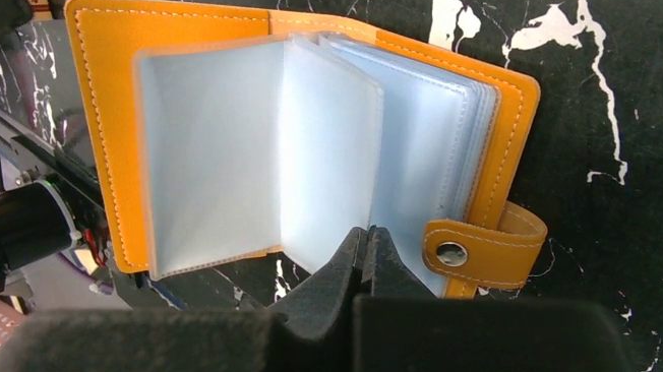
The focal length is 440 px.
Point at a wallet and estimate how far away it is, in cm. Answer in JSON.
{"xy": [292, 125], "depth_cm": 15.6}
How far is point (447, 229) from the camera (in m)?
0.128
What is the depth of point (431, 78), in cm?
12.6
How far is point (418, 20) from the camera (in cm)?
14.1
